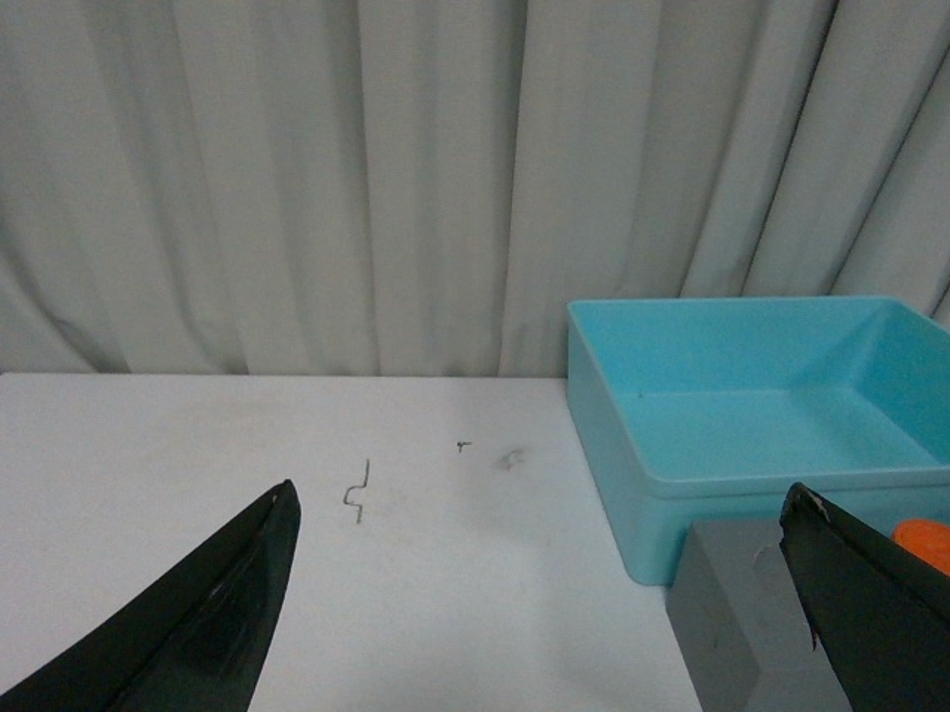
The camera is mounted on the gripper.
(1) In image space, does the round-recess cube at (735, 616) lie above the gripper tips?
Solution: No.
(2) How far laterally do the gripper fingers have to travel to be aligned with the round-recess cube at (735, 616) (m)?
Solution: Right 0.117 metres.
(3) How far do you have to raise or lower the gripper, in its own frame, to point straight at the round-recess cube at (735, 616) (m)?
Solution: Down 0.177 metres.
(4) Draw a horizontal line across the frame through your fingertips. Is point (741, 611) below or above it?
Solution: Below.
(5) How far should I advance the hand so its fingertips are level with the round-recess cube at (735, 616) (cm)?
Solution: 10.7 centimetres.
